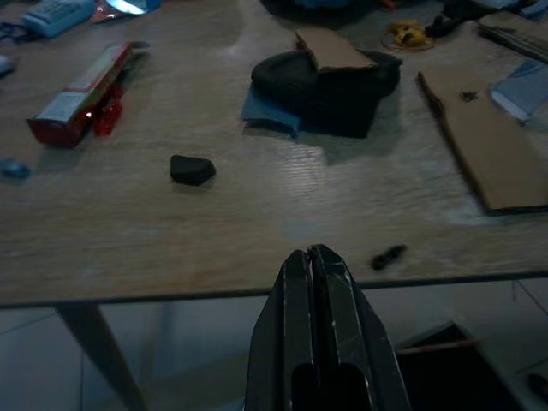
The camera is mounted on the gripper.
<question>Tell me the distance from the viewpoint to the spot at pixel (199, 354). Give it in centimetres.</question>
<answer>Approximately 83.7 centimetres.</answer>
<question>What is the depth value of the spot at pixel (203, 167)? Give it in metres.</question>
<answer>It's about 0.246 metres away.</answer>
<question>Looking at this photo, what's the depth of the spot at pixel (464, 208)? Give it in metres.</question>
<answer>Around 0.212 metres.</answer>
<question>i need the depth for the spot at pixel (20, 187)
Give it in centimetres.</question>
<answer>It's roughly 27.0 centimetres from the lens.</answer>
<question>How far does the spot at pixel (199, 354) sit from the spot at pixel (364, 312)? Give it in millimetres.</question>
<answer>It comes to 856 millimetres.</answer>
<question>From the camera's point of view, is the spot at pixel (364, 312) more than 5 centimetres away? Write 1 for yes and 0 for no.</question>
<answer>1</answer>
